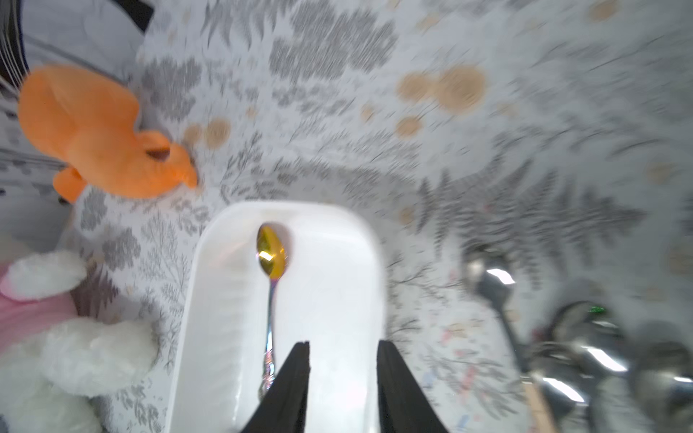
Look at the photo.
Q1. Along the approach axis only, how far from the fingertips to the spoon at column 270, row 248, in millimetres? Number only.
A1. 134

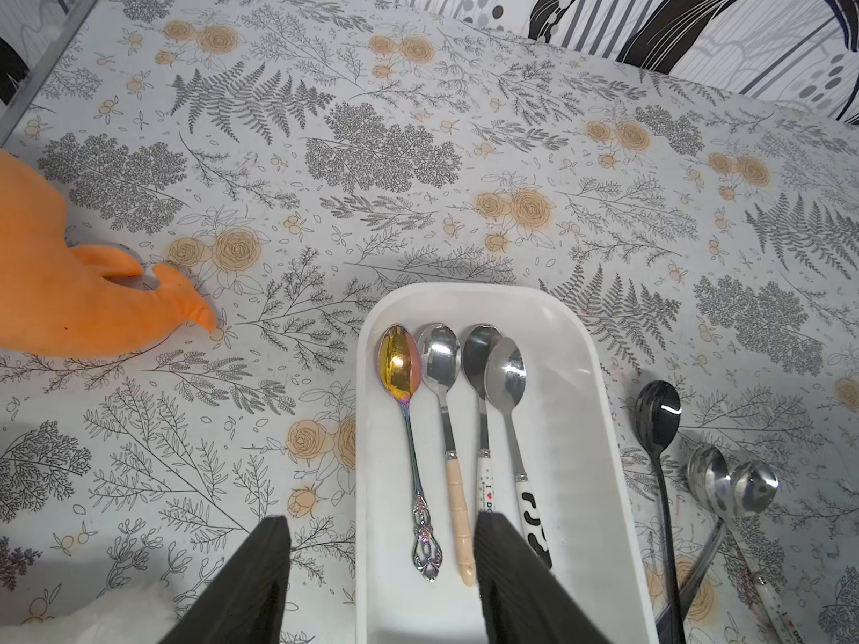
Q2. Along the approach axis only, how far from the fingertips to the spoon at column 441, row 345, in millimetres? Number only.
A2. 180

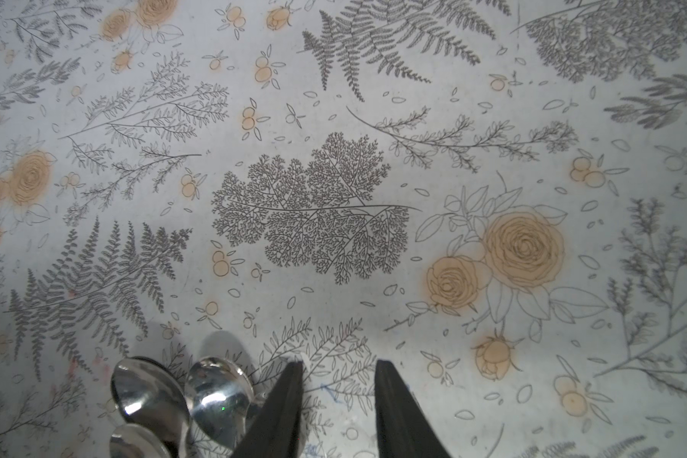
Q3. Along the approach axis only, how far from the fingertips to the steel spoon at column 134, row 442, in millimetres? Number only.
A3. 15

